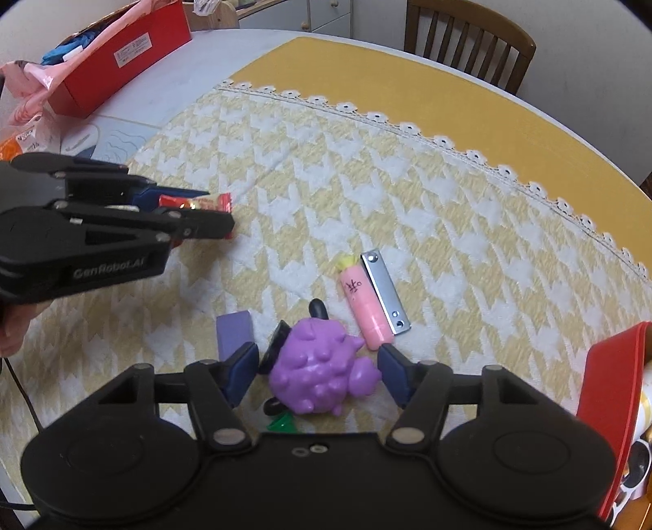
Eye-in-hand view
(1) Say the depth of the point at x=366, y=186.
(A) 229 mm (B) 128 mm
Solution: A
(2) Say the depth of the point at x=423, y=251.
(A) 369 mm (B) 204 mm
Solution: B
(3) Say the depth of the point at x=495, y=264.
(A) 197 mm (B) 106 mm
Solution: A
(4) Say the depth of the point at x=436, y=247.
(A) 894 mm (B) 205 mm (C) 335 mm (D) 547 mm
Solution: B
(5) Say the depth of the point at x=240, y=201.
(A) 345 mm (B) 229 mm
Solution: B
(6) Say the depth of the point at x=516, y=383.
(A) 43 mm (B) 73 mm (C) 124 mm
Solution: B
